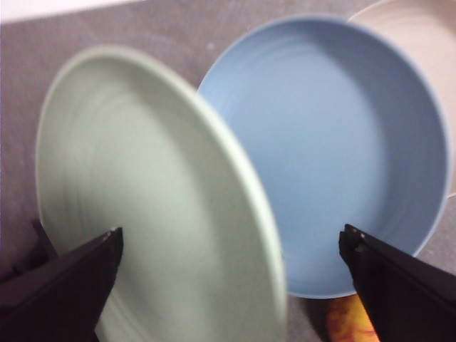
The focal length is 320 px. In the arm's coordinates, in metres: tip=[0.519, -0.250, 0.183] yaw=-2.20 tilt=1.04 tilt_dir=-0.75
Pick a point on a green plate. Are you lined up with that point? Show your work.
Green plate: pixel (150, 192)
Where the gripper would land if lowered straight down: (220, 266)
Error right in the image ≈ -0.041 m
Error up in the image ≈ 0.047 m
Image right, in the arm's axes = (cos(yaw), sin(yaw)) = (cos(-2.20), sin(-2.20)) = (-0.589, -0.808)
Image up, in the arm's axes = (-sin(yaw), cos(yaw)) = (0.808, -0.589)
Move = error right · image right + error up · image up = -0.041 · (-0.589, -0.808) + 0.047 · (0.808, -0.589) = (0.062, 0.005) m
Goal = tip + move = (0.519, -0.250) + (0.062, 0.005) = (0.581, -0.245) m
Distance to move = √(0.062² + 0.005²) = 0.062 m
Lined up (within 0.02 m)? 0.062 ≥ 0.02, so no
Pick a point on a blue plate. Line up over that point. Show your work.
Blue plate: pixel (341, 142)
Where the gripper would land if lowered straight down: (220, 266)
Error right in the image ≈ 0.086 m
Error up in the image ≈ 0.100 m
Image right, in the arm's axes = (cos(yaw), sin(yaw)) = (cos(-2.20), sin(-2.20)) = (-0.589, -0.808)
Image up, in the arm's axes = (-sin(yaw), cos(yaw)) = (0.808, -0.589)
Move = error right · image right + error up · image up = 0.086 · (-0.589, -0.808) + 0.100 · (0.808, -0.589) = (0.030, -0.128) m
Goal = tip + move = (0.519, -0.250) + (0.030, -0.128) = (0.549, -0.378) m
Distance to move = √(0.030² + (-0.128)²) = 0.131 m
Lined up already (within 0.02 m)? 0.131 ≥ 0.02, so no
